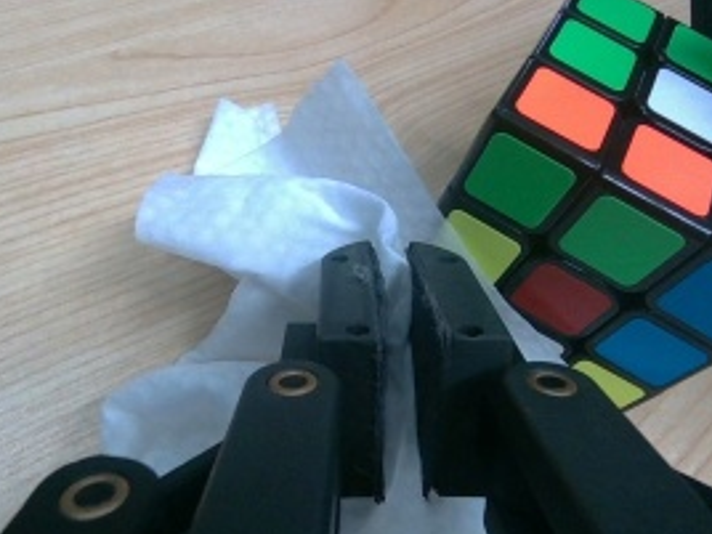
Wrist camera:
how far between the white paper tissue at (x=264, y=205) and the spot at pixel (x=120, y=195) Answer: 5.6 cm
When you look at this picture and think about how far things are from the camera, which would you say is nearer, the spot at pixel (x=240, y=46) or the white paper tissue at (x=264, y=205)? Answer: The white paper tissue at (x=264, y=205)
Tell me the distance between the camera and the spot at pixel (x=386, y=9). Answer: 19.5 cm
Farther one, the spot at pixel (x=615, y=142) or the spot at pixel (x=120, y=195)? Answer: The spot at pixel (x=120, y=195)
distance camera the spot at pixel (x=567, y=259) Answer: 11.0 cm
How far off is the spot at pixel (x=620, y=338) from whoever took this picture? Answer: 10.9 cm
